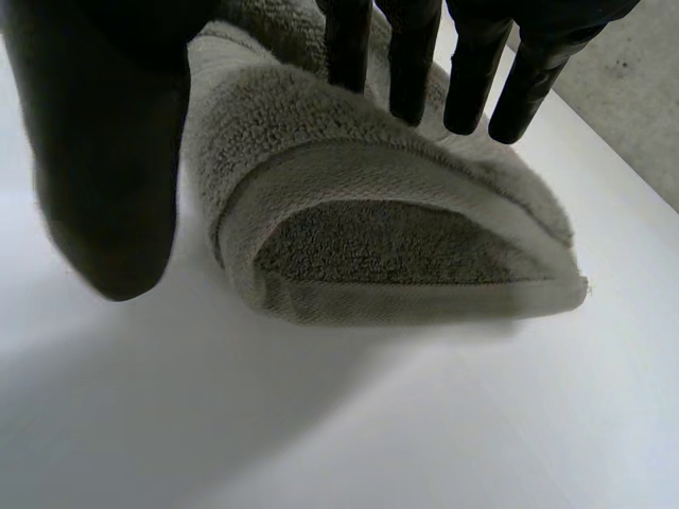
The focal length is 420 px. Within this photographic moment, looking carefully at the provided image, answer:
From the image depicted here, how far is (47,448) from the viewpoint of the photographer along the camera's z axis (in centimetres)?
17.1

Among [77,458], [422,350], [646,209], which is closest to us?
[77,458]

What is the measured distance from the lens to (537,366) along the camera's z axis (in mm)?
284

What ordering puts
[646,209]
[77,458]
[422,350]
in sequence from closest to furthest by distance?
[77,458], [422,350], [646,209]

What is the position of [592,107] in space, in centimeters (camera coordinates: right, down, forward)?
(36.2, -20.2, 58.4)

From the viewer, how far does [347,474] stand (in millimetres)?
208

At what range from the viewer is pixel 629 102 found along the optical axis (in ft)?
1.816

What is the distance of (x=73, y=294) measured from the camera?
0.662 feet

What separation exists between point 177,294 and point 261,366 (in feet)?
0.191

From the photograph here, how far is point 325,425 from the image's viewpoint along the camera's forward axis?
0.216m

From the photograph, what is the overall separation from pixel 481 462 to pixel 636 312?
0.727ft

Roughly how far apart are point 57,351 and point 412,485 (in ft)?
0.607

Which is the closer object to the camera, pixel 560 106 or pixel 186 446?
pixel 186 446

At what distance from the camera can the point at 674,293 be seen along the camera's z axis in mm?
399

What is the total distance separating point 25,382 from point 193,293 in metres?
0.081

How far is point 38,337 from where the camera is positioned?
18.8cm

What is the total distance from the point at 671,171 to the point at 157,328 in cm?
64.2

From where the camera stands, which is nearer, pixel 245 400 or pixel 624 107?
pixel 245 400

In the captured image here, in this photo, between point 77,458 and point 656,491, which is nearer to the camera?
point 77,458

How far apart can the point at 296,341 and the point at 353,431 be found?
56 millimetres

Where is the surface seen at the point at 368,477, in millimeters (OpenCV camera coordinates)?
(17, 115, 210)

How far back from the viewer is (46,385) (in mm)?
181

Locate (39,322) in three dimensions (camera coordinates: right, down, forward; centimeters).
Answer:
(-13.7, 3.3, 19.1)
